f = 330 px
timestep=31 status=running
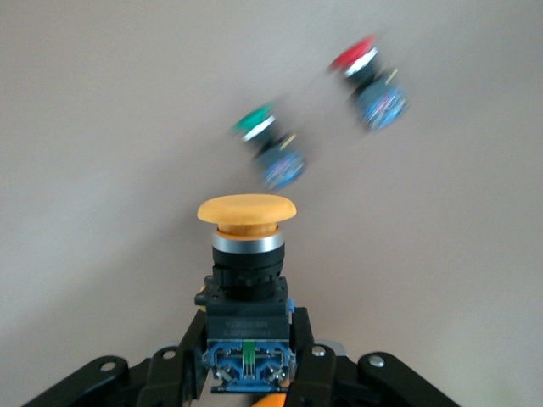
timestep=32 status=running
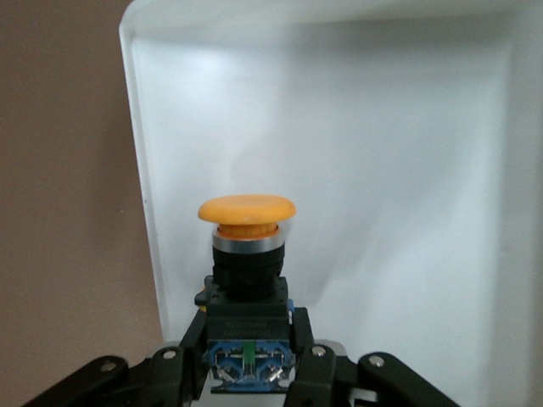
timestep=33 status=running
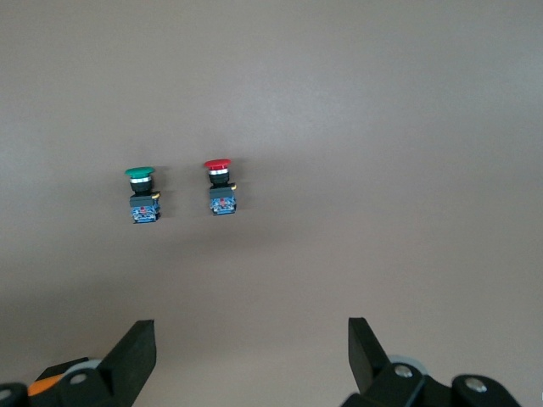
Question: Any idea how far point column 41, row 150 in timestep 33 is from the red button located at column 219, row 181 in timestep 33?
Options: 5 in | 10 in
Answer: 10 in

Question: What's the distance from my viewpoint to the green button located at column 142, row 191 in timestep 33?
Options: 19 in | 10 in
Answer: 19 in

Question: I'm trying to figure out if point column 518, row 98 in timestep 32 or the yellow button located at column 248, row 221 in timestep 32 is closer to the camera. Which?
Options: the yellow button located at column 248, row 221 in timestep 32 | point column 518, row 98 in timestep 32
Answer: the yellow button located at column 248, row 221 in timestep 32

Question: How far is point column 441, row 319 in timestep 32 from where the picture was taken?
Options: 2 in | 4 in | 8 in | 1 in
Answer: 8 in

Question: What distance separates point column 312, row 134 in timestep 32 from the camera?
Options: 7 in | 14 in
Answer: 7 in

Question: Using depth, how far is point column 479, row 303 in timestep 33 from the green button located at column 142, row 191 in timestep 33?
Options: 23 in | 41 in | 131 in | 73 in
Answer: 23 in

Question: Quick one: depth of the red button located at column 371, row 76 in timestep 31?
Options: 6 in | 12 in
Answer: 12 in

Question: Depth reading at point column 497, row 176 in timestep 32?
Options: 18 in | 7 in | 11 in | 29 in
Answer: 7 in

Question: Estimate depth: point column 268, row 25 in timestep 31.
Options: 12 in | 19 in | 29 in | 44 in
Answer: 12 in

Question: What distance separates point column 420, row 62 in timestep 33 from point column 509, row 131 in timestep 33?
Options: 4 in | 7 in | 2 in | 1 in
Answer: 7 in

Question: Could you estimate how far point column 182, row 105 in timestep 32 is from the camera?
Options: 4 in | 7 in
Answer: 7 in

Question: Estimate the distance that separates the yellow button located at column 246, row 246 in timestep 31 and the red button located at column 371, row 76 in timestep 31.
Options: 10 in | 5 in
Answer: 10 in

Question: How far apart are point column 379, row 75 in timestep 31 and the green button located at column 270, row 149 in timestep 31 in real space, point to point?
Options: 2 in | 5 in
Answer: 5 in

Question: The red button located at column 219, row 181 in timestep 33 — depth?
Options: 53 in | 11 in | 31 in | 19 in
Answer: 19 in

